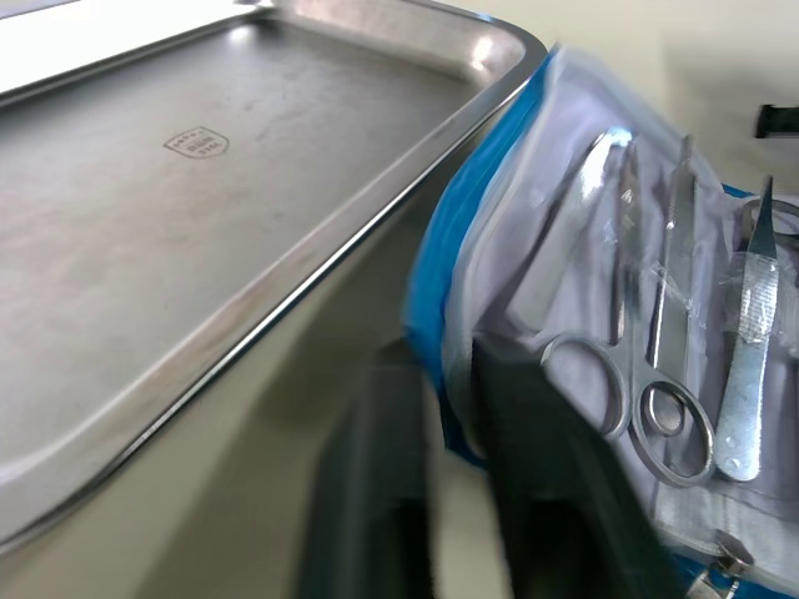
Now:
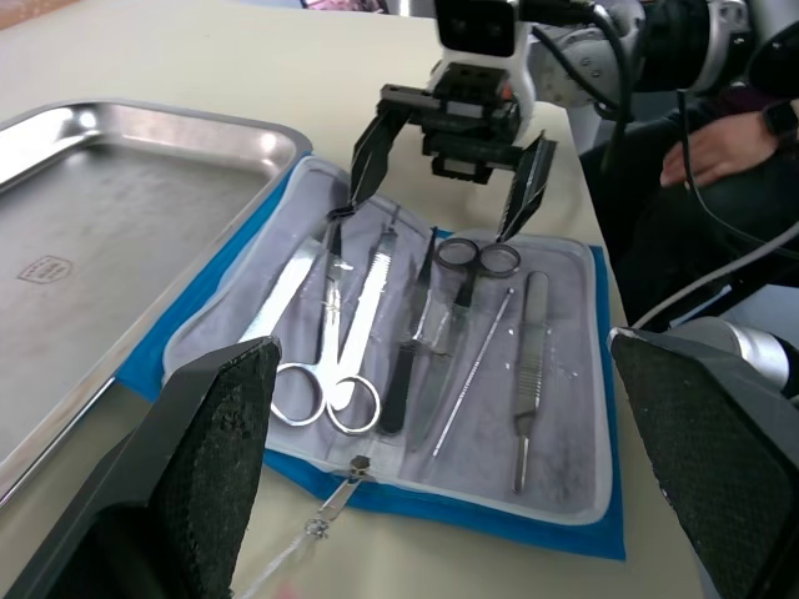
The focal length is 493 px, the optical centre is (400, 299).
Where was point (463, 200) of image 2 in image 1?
[752, 152]
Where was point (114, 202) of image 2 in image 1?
[282, 82]
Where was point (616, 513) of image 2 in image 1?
out of view
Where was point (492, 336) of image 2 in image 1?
out of view
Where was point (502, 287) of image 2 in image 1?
out of view
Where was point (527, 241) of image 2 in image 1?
out of view
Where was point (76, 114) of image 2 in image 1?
out of view
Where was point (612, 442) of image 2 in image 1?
out of view
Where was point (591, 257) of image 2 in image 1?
out of view
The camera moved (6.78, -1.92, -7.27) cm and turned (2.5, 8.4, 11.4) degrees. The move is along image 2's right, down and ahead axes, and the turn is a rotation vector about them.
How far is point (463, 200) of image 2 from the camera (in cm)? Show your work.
In image 1: (752, 152)
Lens distortion: small
Corrected for the turn = (752, 152) rotated by (-2.5, -8.4, -11.4) degrees = (620, 133)
Disparity in x = 620 - 463 = 157 px
Pixels from centre = 620 - 400 = 220 px
Depth = (focal length · move right - pixels from centre · move ahead) / disparity = (493 · 6.78 - 220 · (-7.27)) / 157 = (3342.54 - (-1599.4)) / 157 = 4941.94 / 157 = 31.5 cm
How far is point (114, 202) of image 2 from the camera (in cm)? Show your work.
In image 1: (282, 82)
Lens distortion: small
Corrected for the turn = (282, 82) rotated by (-2.5, -8.4, -11.4) degrees = (165, 132)
Disparity in y = 132 - 202 = -70 px
Pixels from centre = 132 - 299 = -167 px
Depth = (focal length · move down - pixels from centre · move ahead) / disparity = (493 · (-1.92) - (-167) · (-7.27)) / (-70) = (-946.56 - 1214.09) / (-70) = -2160.65 / (-70) = 30.9 cm
